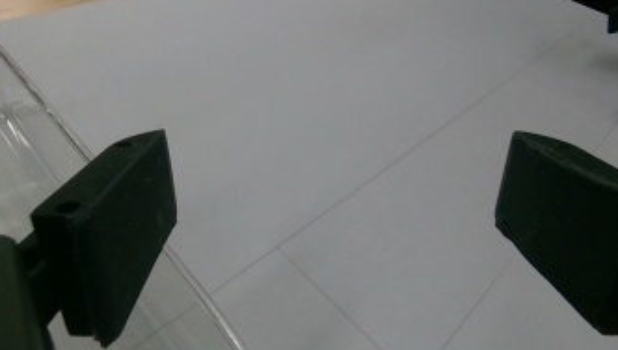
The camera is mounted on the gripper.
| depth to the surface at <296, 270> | 203 millimetres |
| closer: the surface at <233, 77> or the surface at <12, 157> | the surface at <12, 157> |
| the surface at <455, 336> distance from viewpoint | 191 millimetres |
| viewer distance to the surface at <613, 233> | 68 millimetres |
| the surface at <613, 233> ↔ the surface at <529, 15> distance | 508 millimetres |
